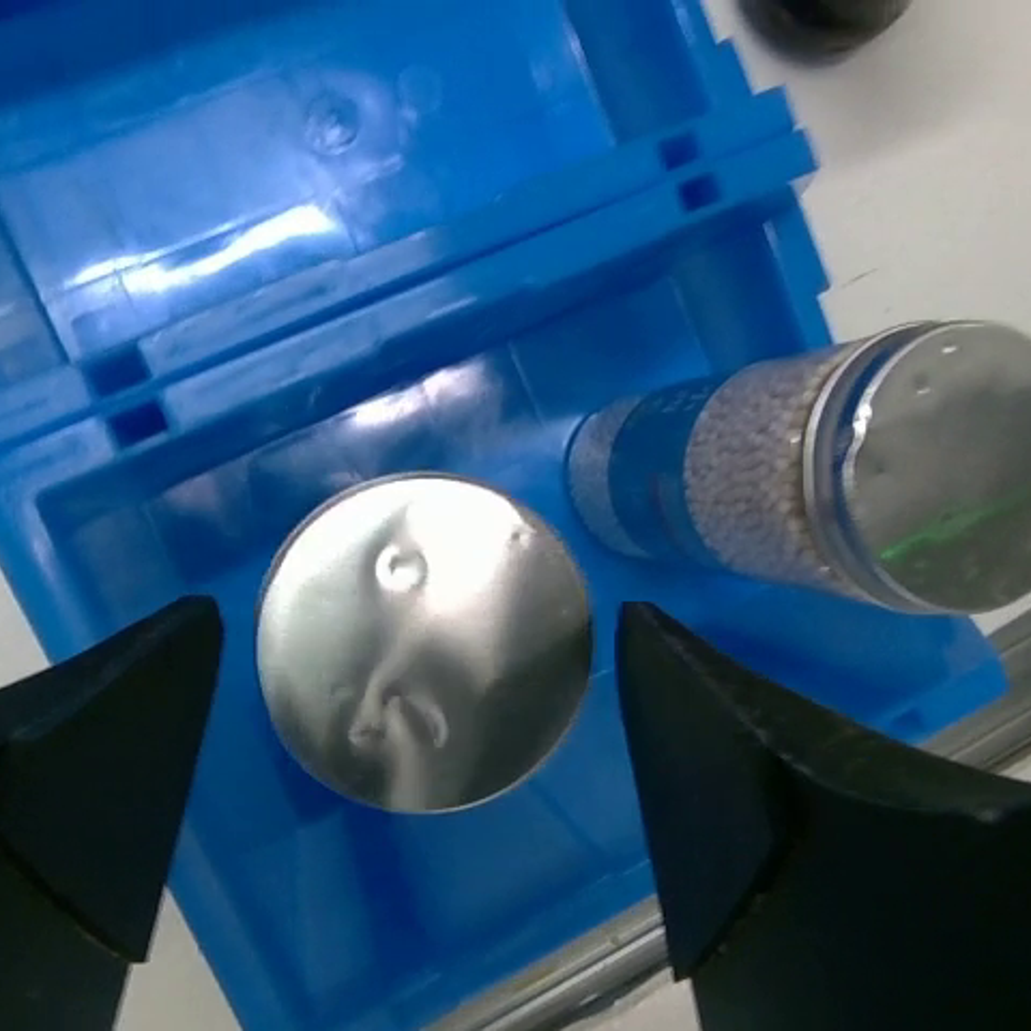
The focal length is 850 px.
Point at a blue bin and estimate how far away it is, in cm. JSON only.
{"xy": [209, 263], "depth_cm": 27.8}
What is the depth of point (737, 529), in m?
0.198
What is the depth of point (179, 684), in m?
0.130
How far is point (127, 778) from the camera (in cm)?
11.0
